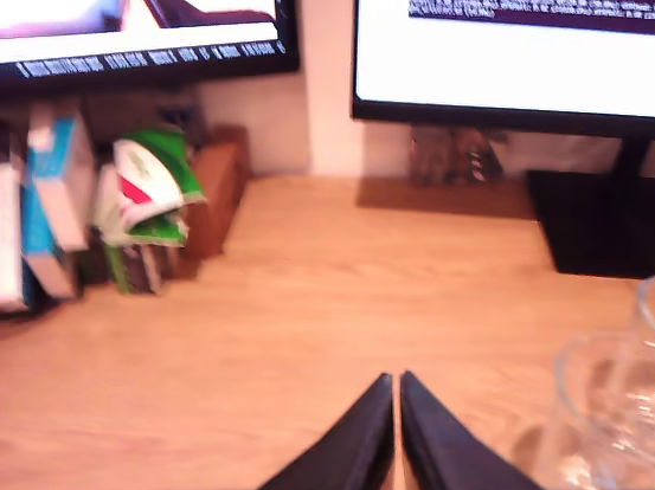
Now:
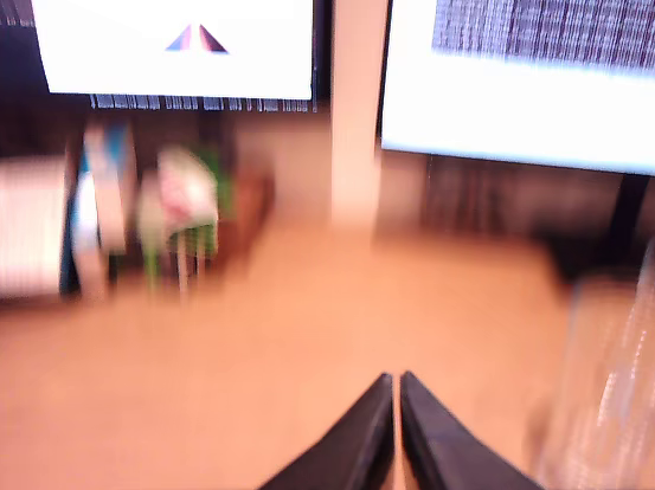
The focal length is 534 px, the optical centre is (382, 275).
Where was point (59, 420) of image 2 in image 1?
[28, 458]
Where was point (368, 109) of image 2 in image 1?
[345, 58]
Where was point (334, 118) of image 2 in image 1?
[307, 71]
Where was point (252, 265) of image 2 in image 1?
[226, 249]
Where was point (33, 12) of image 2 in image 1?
out of view
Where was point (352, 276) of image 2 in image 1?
[332, 258]
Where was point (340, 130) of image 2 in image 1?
[314, 86]
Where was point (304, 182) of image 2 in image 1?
[280, 140]
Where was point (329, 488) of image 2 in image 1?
on the gripper
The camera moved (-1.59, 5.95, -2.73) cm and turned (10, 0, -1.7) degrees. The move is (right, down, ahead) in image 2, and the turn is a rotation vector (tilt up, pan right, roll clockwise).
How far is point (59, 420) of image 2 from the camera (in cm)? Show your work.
Match in image 1: (28, 458)
Lens distortion: small
Corrected for the turn = (28, 458) rotated by (-10, 0, 1.7) degrees = (-7, 558)
Parallax in y = 558 - 420 = 138 px
Pixels from centre = 558 - 275 = 283 px
Depth = (focal length * move down - pixels from centre * move ahead) / parallax = (534 * 5.95 - 283 * (-2.73)) / 138 = (3177.3 - (-772.59)) / 138 = 3949.89 / 138 = 28.6 cm
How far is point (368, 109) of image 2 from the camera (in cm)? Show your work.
Match in image 1: (345, 58)
Lens distortion: small
Corrected for the turn = (345, 58) rotated by (-10, 0, 1.7) degrees = (352, 159)
Parallax in y = 159 - 109 = 50 px
Pixels from centre = 159 - 275 = -116 px
Depth = (focal length * move down - pixels from centre * move ahead) / parallax = (534 * 5.95 - (-116) * (-2.73)) / 50 = (3177.3 - 316.68) / 50 = 2860.62 / 50 = 57.2 cm
